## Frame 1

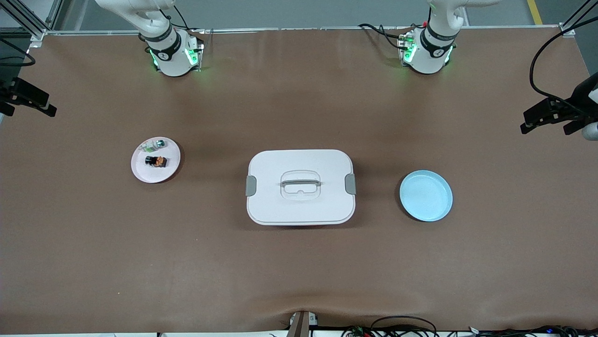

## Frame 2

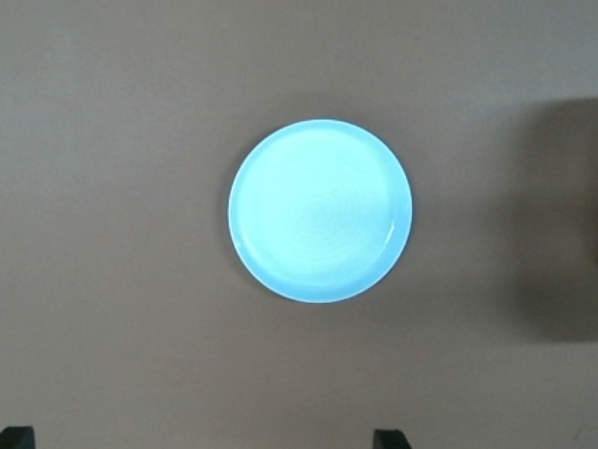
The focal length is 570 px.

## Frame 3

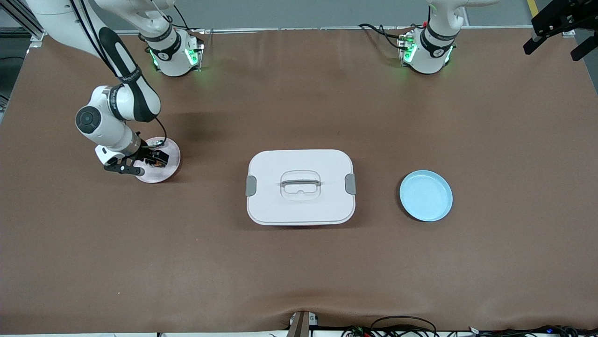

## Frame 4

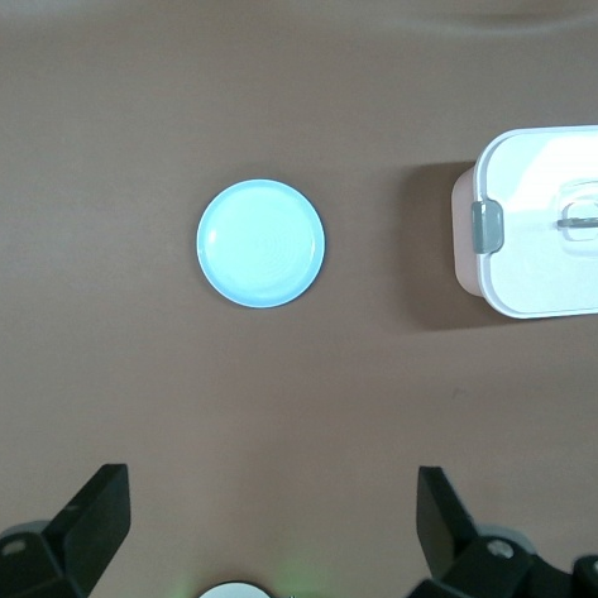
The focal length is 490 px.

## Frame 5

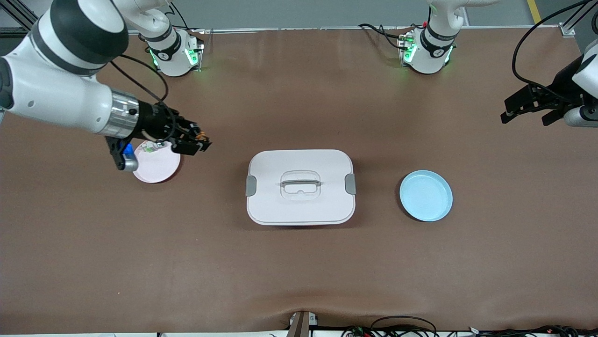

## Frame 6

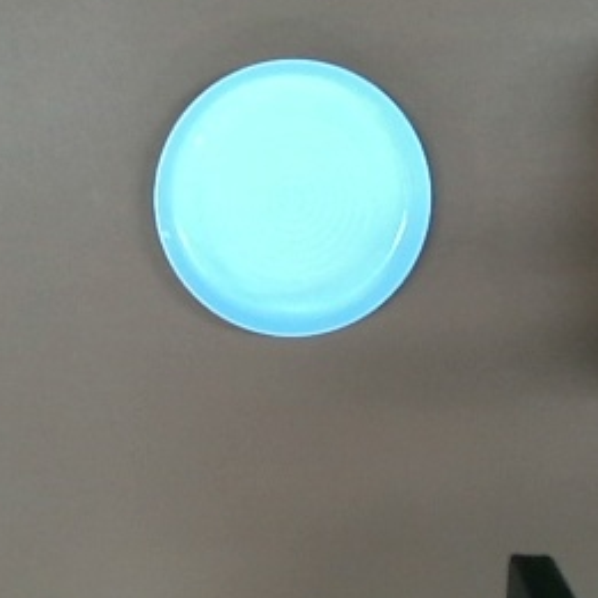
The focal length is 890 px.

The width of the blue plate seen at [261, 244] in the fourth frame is 186 mm.
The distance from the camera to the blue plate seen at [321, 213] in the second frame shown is 593 mm.
